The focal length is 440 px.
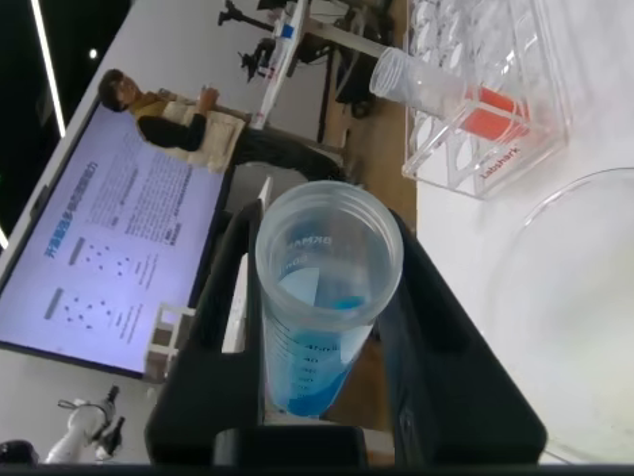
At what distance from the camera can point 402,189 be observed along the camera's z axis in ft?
7.410

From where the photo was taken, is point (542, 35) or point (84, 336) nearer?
point (542, 35)

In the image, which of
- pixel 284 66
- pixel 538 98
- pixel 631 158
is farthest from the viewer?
pixel 284 66

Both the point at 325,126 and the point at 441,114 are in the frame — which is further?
the point at 325,126

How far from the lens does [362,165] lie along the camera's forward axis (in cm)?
292.2

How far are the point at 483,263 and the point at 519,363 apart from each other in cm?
8.2

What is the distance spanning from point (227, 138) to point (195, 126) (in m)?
0.229

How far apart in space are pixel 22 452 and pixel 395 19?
3.289m

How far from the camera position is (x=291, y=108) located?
4317mm

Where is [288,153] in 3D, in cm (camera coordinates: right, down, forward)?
(-20.3, -58.8, 303.3)

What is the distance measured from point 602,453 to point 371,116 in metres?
2.994

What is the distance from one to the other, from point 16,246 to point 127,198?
742mm

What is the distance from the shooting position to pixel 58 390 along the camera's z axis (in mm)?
2610

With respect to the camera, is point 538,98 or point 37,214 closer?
point 538,98

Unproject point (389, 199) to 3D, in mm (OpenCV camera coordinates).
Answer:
(380, -205, 2356)

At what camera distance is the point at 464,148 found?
37.6cm

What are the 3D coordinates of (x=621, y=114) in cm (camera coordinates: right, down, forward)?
(17.0, -7.0, 25.9)

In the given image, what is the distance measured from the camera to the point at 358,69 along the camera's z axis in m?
2.873

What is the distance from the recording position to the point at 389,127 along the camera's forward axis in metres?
2.648

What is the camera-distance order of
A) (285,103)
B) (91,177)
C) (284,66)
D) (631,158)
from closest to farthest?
(631,158)
(284,66)
(91,177)
(285,103)

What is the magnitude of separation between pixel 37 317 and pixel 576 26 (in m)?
2.856

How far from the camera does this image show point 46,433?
2.502 m

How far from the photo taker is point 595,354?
0.767 feet
